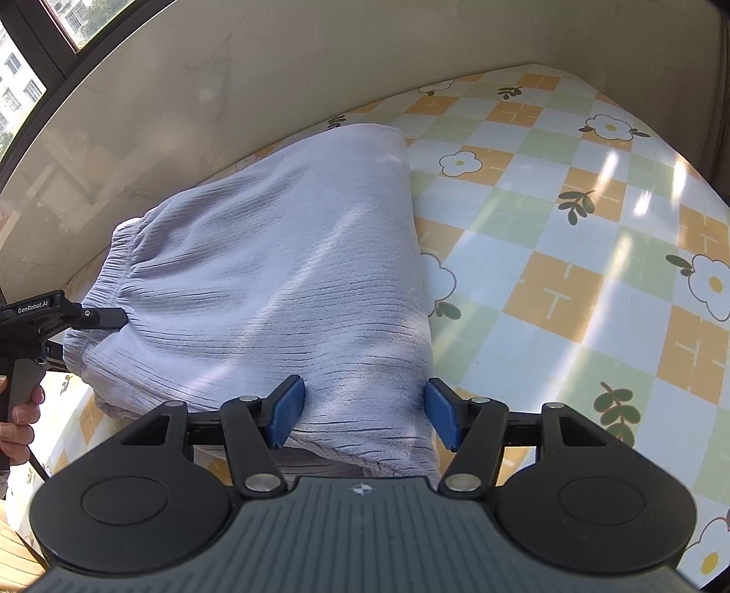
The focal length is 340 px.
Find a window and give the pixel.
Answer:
(28, 59)

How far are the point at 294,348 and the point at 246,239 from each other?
9.4cm

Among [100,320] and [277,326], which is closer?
[277,326]

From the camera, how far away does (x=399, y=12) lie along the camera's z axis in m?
0.305

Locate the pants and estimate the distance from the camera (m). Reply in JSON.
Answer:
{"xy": [274, 274], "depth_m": 0.180}

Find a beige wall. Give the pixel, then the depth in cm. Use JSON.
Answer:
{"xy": [320, 55], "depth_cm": 35.1}

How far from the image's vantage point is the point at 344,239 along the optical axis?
0.173 meters

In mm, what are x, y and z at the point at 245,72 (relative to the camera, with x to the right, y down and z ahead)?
(-150, -296, 353)

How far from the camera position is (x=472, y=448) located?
68 millimetres

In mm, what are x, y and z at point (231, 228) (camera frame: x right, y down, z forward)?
(-88, -49, 217)

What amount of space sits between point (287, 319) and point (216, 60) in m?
0.386

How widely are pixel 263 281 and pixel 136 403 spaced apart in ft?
0.359

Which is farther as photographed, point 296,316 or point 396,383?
point 296,316

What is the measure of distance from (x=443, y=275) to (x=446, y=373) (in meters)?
0.071

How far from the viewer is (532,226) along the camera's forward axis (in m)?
0.225

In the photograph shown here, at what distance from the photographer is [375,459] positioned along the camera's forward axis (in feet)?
0.368

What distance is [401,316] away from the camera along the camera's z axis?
143mm

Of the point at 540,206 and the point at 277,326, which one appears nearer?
the point at 277,326

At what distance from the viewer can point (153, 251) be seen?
0.752ft

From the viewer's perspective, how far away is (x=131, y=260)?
228 mm
